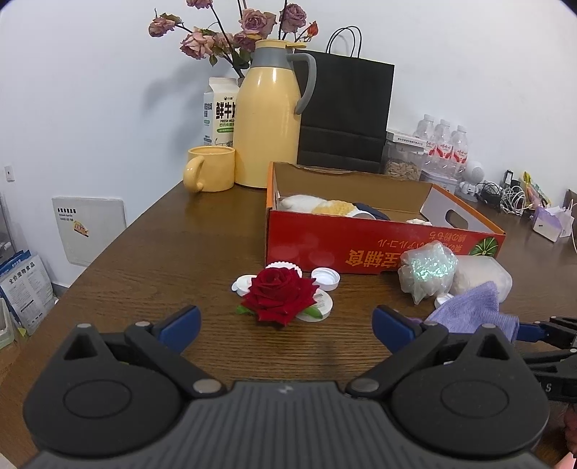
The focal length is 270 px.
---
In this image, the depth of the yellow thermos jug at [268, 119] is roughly 48 cm.
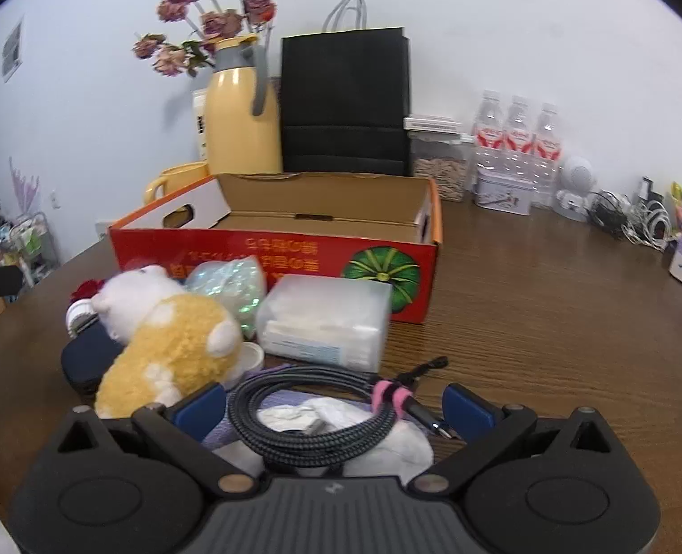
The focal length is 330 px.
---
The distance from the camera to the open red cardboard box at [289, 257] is 26 cm.
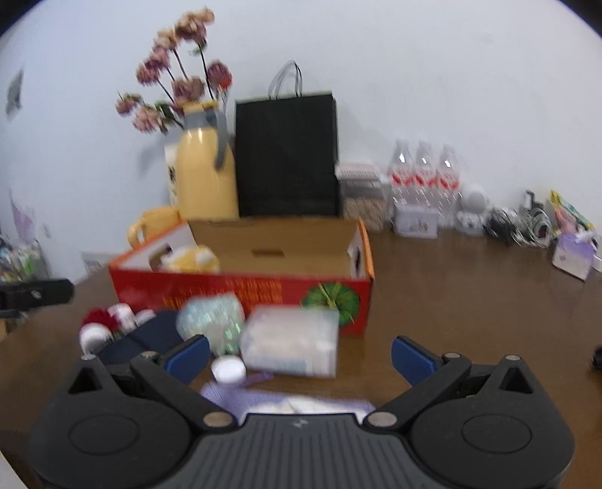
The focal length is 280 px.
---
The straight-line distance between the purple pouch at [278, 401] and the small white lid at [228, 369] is 6 cm.
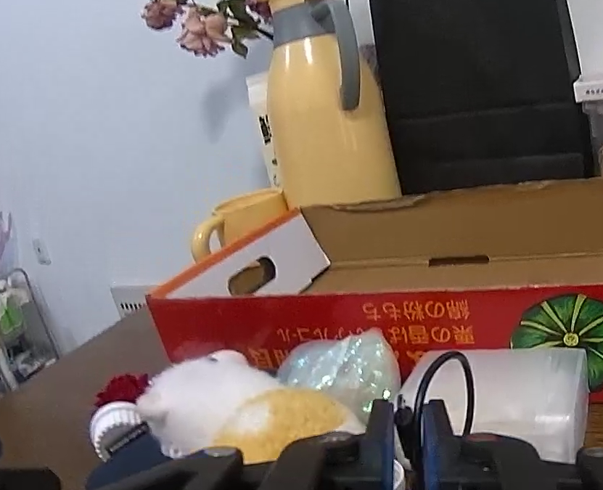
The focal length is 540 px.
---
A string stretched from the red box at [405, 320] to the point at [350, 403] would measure 6 cm.
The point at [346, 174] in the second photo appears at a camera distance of 44 cm.
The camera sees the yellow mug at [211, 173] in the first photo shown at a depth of 48 cm.
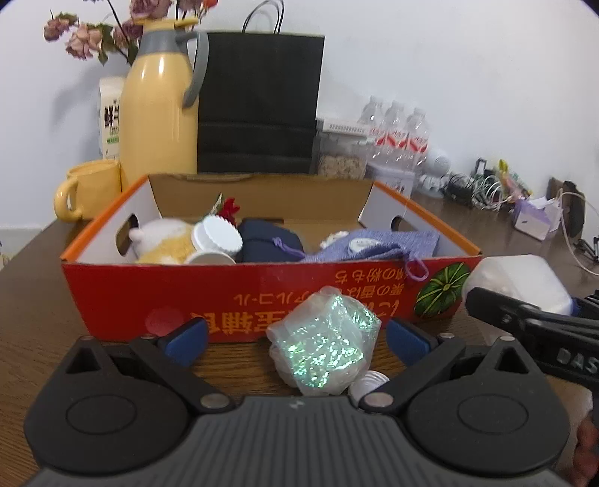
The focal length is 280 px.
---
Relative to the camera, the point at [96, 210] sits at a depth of 35 cm.
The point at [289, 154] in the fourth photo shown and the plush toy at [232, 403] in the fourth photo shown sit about 45 cm from each other.
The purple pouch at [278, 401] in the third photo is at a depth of 21 cm.
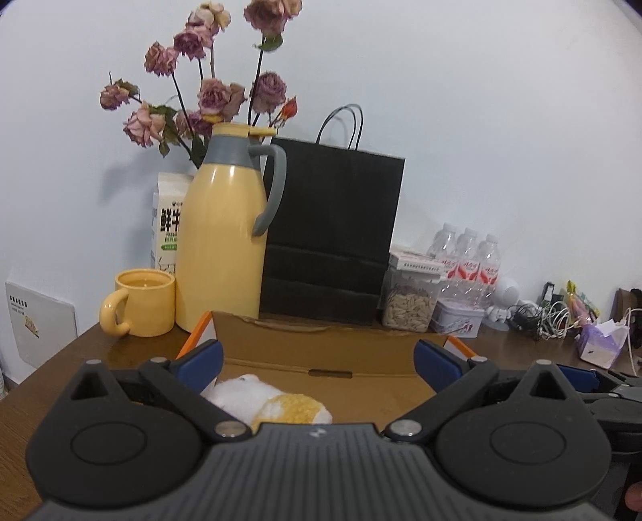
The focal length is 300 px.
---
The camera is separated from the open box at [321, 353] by 37 cm.
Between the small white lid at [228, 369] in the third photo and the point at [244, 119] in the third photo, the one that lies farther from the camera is the point at [244, 119] in the third photo.
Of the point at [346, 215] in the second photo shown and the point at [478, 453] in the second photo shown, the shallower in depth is the point at [478, 453] in the second photo shown.
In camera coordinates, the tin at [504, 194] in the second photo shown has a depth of 54 cm.
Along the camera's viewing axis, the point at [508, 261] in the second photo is 37 cm out.
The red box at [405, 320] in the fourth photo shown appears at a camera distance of 28 cm.
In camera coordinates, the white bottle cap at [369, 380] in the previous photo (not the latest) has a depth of 16 cm.
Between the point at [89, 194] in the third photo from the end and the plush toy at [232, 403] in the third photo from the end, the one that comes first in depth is the plush toy at [232, 403] in the third photo from the end.
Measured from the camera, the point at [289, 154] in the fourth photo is 63 cm away.
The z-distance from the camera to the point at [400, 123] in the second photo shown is 56 cm.
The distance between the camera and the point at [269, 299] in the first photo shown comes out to 21 cm.
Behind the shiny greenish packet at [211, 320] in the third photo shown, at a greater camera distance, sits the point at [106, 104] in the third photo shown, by 51 cm.
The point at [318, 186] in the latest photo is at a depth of 53 cm.
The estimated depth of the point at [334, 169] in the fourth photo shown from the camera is 61 cm.
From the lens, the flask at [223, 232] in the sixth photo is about 39 cm away.
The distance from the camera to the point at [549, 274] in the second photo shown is 34 cm.
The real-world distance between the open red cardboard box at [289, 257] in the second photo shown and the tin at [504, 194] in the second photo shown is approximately 46 cm.
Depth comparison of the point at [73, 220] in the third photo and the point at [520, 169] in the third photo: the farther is the point at [73, 220] in the third photo.
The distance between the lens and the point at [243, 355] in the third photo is 24 cm.
